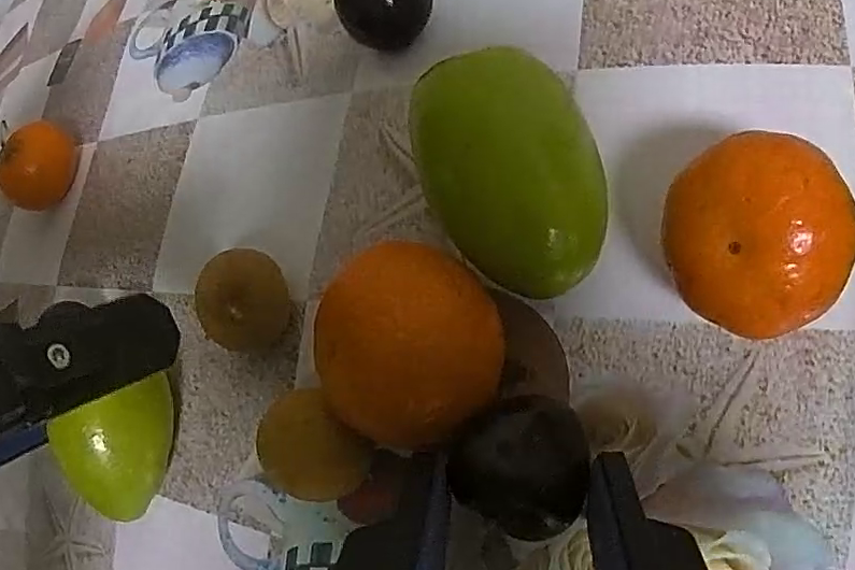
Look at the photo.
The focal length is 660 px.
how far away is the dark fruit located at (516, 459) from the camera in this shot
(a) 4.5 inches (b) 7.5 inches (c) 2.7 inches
(a) 4.5 inches
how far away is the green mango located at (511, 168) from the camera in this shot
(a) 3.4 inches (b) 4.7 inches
(b) 4.7 inches
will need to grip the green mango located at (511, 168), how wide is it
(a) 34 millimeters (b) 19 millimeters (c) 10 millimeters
(a) 34 millimeters
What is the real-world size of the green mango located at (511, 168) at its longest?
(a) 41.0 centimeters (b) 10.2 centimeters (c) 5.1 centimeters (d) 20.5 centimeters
(c) 5.1 centimeters
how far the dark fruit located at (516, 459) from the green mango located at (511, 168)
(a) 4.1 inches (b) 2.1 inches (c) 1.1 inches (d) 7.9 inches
(b) 2.1 inches
